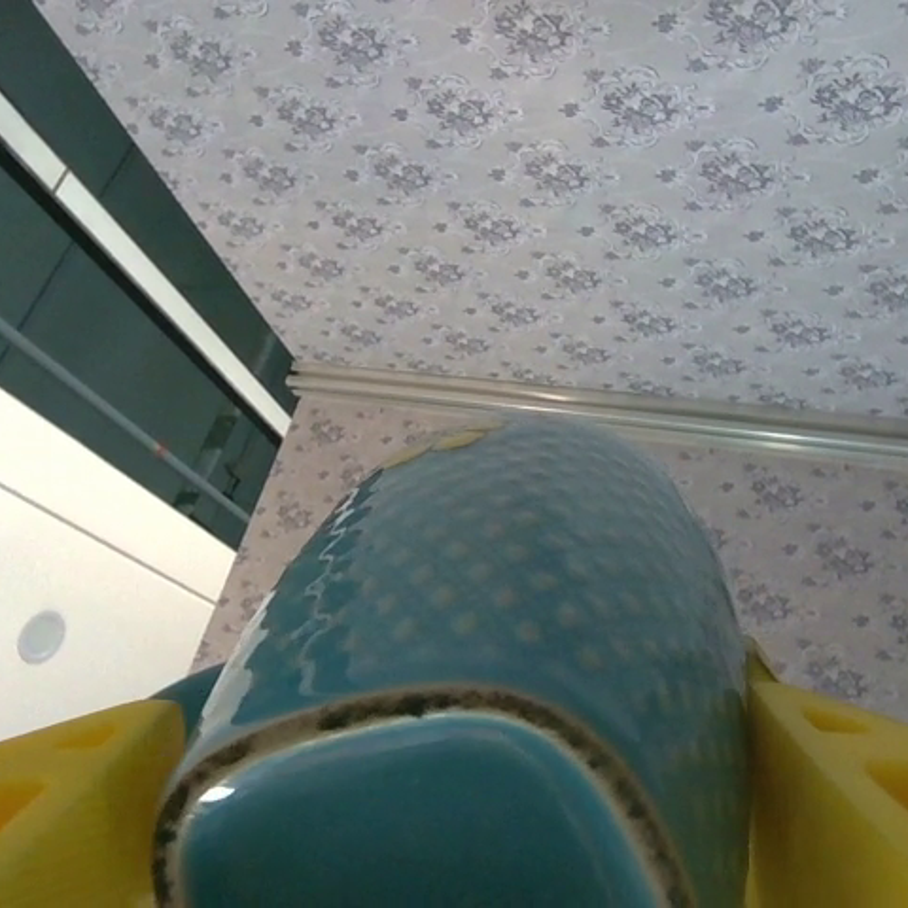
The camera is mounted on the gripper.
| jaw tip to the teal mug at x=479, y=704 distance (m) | 0.028 |
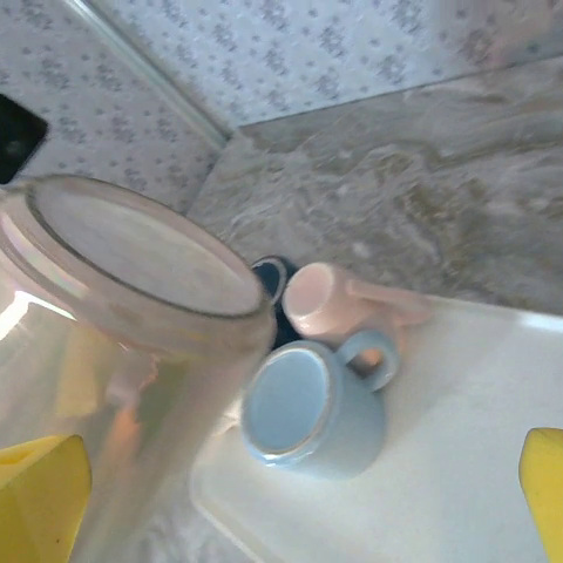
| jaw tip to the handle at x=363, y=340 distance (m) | 0.277 |
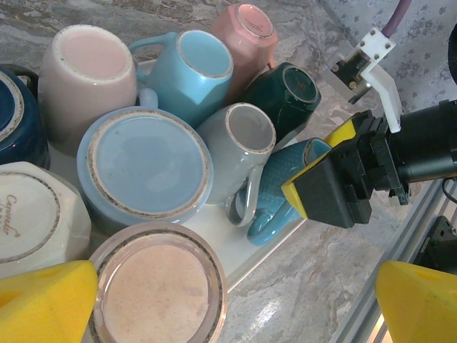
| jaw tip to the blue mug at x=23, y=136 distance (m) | 0.174 |
